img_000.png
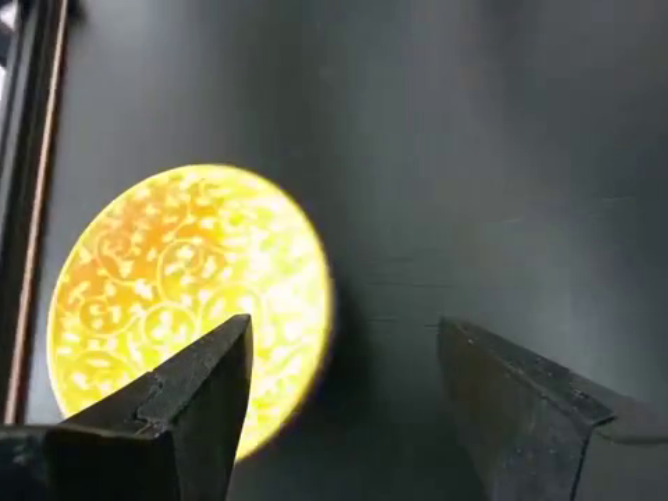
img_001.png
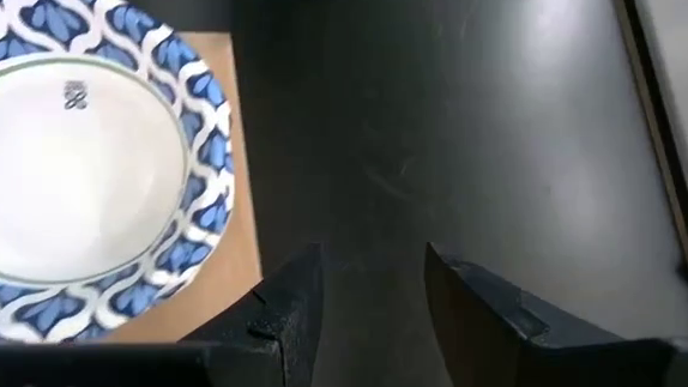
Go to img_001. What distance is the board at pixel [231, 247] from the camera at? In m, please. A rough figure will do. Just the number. 0.27
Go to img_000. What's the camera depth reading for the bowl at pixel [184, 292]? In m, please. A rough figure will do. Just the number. 0.22
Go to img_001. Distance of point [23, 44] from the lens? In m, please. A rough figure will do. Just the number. 0.21
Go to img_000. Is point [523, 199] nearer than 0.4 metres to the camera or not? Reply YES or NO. YES
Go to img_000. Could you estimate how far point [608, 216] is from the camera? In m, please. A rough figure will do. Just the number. 0.19
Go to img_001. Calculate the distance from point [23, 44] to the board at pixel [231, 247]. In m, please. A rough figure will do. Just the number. 0.16
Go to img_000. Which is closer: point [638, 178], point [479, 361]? point [479, 361]
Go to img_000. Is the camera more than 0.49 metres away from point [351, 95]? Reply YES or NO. NO
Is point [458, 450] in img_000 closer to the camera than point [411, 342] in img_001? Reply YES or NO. YES
